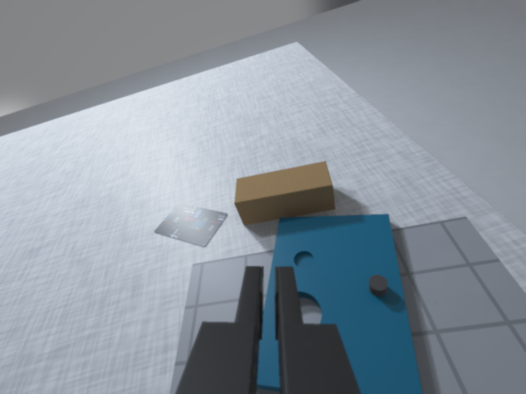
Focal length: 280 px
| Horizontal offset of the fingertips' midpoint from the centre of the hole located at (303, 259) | 8.3 cm |
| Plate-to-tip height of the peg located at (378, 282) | 1.0 cm |
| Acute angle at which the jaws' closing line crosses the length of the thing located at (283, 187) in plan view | 2° |
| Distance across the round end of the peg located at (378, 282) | 1.4 cm |
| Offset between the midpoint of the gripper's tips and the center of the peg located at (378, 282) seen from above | 8.2 cm |
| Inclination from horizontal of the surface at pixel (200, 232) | 0° |
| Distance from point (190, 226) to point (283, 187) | 13.2 cm |
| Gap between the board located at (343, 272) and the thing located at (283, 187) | 0.7 cm |
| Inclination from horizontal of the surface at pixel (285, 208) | 90° |
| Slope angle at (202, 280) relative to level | 0° |
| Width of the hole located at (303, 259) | 1.9 cm |
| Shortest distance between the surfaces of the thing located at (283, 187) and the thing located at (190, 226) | 2.2 cm |
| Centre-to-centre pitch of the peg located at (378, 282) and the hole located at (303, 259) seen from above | 6.9 cm |
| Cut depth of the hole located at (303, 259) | 0.4 cm |
